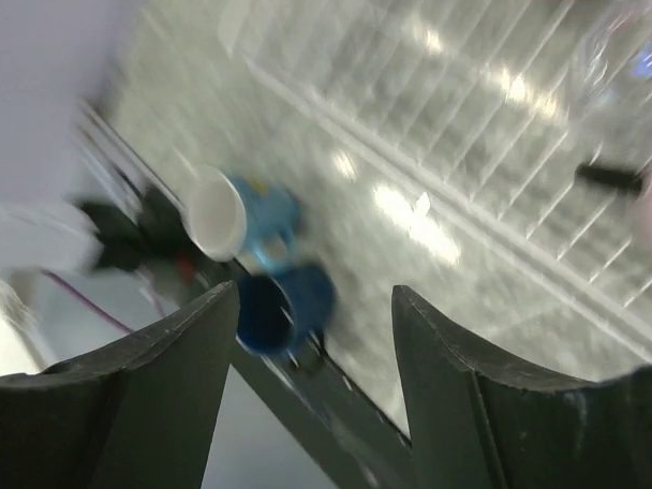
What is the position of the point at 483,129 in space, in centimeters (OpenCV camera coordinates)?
(13.8, -10.1, 36.7)

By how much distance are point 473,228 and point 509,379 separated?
33.3 centimetres

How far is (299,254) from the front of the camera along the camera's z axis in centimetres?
49.3

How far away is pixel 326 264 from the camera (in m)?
0.474

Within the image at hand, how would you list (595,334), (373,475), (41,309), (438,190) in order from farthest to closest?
(41,309), (373,475), (438,190), (595,334)

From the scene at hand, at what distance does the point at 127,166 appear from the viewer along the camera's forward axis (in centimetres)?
65.1

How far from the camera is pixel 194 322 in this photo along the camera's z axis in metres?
0.105

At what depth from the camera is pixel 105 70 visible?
672mm

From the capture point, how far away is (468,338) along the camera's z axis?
0.095 metres

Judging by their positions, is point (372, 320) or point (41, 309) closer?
point (372, 320)

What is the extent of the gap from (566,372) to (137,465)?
1.220 ft

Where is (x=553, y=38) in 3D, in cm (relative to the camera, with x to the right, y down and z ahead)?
(18.2, -16.5, 33.0)

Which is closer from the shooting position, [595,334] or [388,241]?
[595,334]

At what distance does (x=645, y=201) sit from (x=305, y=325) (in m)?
0.294

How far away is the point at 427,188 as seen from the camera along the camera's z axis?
1.317 ft

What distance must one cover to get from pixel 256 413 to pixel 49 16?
608 mm

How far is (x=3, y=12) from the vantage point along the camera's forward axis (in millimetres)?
534

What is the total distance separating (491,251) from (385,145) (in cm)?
14.5

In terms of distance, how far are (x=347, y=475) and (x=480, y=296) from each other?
10.55 inches

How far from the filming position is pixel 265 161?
506 mm

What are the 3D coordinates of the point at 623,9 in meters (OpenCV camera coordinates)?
(0.219, -0.173, 0.305)

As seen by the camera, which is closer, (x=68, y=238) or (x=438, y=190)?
(x=438, y=190)

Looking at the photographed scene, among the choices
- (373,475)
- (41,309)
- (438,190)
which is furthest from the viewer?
(41,309)
